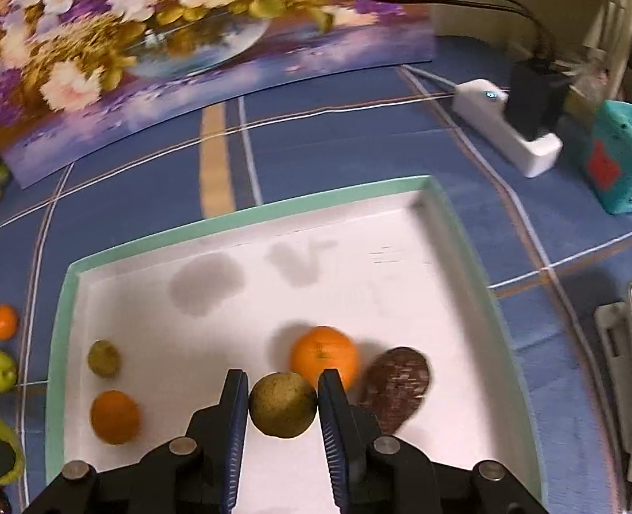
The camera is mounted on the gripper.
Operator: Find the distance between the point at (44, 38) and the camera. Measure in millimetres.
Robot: 256
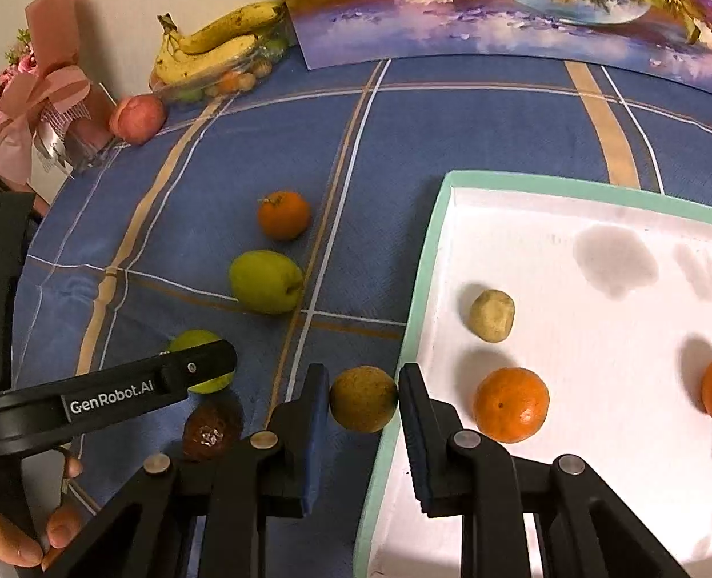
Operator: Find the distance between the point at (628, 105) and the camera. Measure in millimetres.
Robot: 211
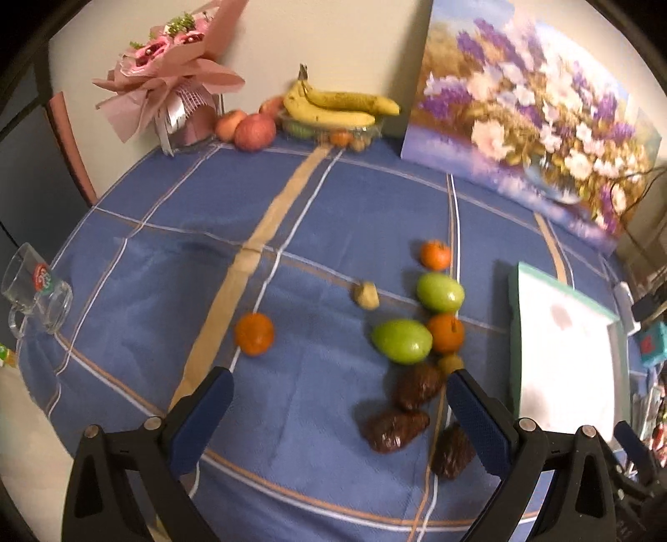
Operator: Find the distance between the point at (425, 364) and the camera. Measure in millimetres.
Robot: 201
